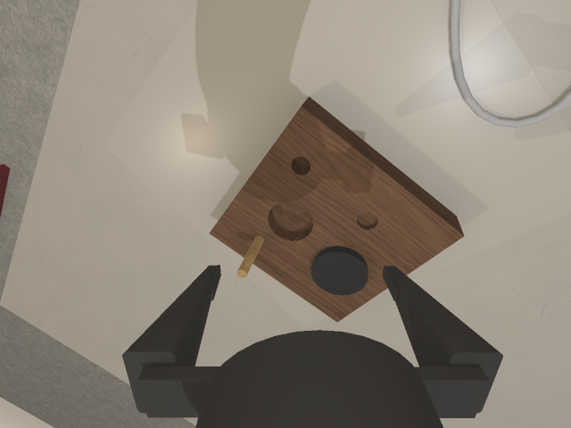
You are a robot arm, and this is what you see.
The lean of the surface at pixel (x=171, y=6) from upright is 90 deg.
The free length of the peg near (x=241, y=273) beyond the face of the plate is 0.05 m.
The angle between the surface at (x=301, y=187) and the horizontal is 0 deg.
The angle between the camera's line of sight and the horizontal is 55 deg.
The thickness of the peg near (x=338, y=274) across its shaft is 0.05 m.
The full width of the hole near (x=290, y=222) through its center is 0.04 m.
